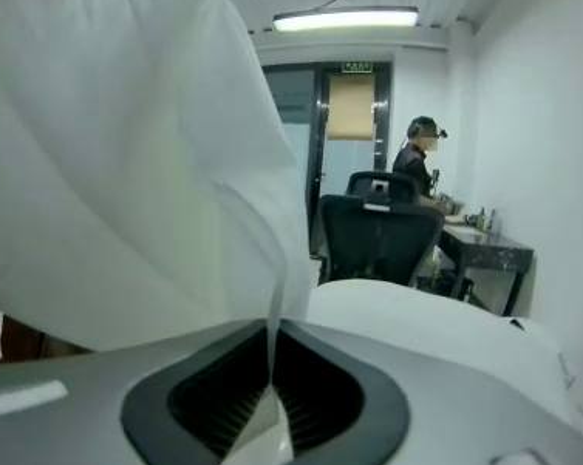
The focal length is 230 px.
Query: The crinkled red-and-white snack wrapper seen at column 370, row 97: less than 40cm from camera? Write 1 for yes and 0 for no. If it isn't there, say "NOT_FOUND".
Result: NOT_FOUND
Query: Give a pixel on an office chair, and its distance along the optical axis in cm. If it isn't there, say "NOT_FOUND".
Result: column 373, row 238, 97cm
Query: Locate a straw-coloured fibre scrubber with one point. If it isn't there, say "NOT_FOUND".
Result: NOT_FOUND
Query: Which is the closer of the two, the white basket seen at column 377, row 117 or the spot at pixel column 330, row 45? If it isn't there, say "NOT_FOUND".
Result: NOT_FOUND
